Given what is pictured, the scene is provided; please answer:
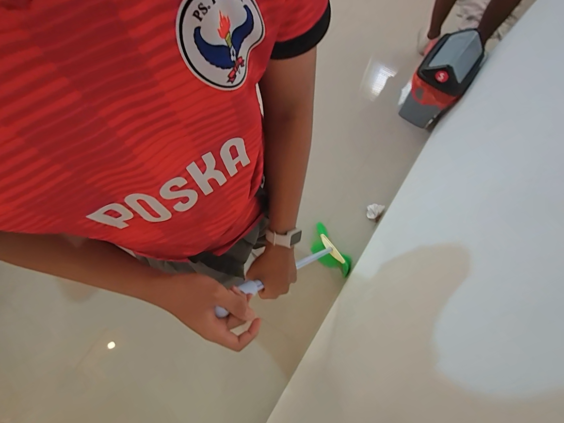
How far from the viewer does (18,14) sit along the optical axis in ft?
0.434

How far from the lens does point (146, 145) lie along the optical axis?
220mm

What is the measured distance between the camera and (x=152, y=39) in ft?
0.556

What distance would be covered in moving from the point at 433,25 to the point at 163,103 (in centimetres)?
173.7

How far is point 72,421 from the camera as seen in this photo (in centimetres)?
123.0

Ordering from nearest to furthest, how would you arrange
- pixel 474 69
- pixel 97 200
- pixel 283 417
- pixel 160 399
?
pixel 97 200 < pixel 283 417 < pixel 474 69 < pixel 160 399

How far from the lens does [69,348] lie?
1.410m

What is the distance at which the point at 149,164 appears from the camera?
0.762 feet

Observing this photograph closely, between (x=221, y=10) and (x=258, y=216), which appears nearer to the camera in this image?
(x=221, y=10)

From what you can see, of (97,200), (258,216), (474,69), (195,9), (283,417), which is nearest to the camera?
(195,9)

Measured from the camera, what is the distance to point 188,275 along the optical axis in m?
0.361

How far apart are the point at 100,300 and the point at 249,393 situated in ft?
3.205

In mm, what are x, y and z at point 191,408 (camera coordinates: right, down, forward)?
(-413, 899, 1265)

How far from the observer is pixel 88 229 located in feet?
0.909

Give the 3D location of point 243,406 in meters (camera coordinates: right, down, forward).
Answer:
(-0.162, 0.820, 1.165)

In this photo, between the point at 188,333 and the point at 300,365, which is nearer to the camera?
the point at 300,365

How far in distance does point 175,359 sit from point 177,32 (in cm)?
158.5

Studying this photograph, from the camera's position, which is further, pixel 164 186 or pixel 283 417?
pixel 283 417

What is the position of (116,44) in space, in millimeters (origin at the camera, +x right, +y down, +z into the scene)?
(-97, -98, 162)

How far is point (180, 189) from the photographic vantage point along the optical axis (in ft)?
0.915

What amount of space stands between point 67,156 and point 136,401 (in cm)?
158.7

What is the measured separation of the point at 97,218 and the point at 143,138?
0.352 feet

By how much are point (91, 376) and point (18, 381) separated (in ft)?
0.942
